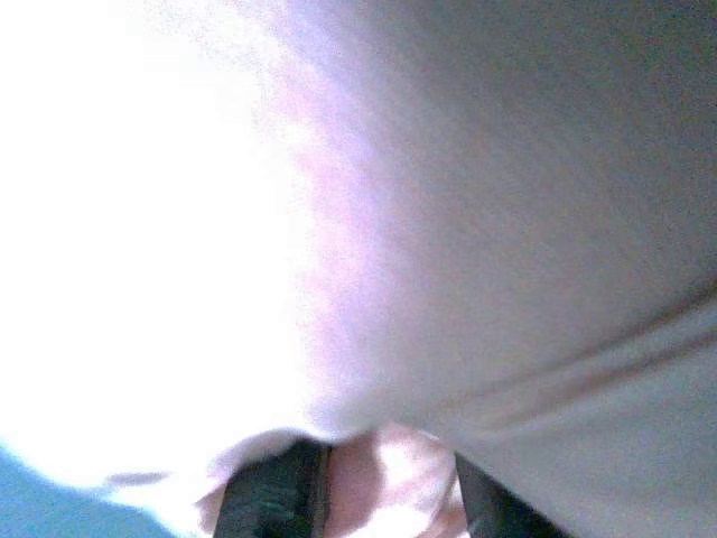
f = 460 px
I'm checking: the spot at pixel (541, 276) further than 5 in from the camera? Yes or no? no
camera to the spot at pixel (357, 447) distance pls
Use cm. Its depth is about 7.7 cm.
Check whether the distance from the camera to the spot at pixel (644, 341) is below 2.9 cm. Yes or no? no
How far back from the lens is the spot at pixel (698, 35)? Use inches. It's roughly 2.0 in from the lens.
